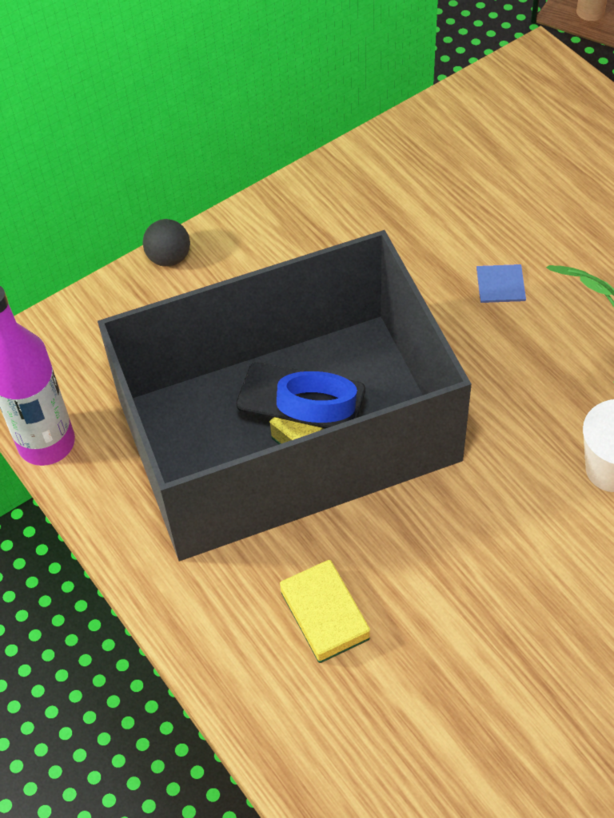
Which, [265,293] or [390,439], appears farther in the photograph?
[265,293]

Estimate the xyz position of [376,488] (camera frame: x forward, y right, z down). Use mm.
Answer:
(1658, 87, 99)

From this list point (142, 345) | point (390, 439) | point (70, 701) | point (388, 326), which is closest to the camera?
point (390, 439)

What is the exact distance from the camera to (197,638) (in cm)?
156.2

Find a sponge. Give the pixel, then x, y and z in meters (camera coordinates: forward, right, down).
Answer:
[324,611], at (1.544, 0.021, 0.236)

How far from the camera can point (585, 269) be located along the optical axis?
1853mm

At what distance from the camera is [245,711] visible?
1509 millimetres

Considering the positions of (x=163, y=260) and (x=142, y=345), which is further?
(x=163, y=260)

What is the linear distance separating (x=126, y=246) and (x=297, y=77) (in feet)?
1.360

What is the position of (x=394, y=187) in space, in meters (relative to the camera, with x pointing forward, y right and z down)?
(1.955, 0.129, -0.327)

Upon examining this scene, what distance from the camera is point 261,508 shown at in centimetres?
159.3

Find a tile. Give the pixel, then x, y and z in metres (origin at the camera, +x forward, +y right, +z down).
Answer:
(500, 283), at (1.839, 0.269, -0.173)

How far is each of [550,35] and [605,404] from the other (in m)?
0.781

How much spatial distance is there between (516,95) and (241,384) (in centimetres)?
67.8

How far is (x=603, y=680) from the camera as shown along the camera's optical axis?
59.57 inches

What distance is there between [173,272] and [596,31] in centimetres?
190.9

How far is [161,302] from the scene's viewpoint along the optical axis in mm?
1631

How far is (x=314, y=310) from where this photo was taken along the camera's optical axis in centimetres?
175.1

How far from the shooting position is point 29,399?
1.586m
